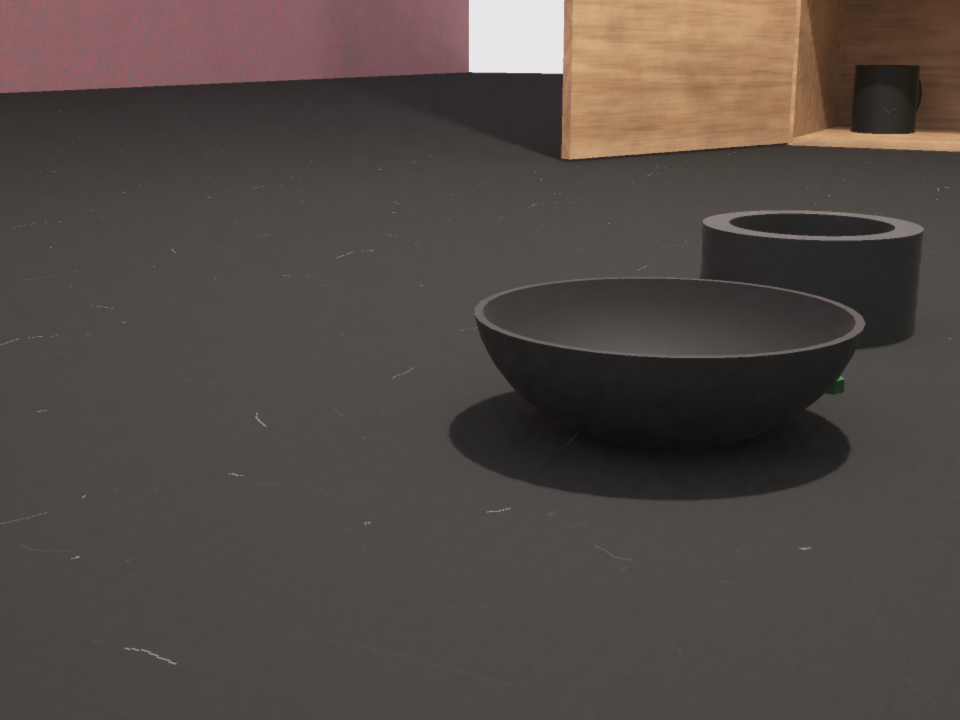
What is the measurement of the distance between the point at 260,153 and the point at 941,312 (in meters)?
1.035

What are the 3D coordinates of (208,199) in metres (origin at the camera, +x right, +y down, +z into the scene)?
(-0.231, -0.137, 1.080)

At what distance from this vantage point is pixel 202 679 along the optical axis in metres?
0.270

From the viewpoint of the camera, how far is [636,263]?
2.539ft

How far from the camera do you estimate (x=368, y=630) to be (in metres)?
0.292

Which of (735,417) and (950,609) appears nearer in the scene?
(950,609)

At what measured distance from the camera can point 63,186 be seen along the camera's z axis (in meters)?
1.173

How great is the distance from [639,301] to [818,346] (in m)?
0.119

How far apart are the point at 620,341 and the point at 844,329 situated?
9.1 cm

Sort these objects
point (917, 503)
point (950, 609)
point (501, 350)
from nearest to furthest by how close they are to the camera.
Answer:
point (950, 609), point (917, 503), point (501, 350)

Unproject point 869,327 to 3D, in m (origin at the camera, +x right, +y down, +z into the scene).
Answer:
(0.172, -0.014, 0.562)

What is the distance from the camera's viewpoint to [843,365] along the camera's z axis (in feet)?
1.338

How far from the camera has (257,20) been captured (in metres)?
4.089

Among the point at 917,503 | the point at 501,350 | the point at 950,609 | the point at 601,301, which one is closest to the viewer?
the point at 950,609

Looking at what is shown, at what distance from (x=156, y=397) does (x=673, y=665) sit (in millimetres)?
269

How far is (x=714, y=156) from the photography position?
4.886 feet

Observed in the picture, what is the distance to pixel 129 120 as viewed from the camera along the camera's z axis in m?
2.132

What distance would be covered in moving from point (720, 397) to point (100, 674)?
198 mm

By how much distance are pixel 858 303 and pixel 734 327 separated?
0.098m

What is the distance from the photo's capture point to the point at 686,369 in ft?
1.235

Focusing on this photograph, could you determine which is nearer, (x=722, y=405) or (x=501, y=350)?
(x=722, y=405)

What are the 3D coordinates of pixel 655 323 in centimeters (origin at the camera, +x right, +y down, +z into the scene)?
(6.9, -1.4, 49.8)
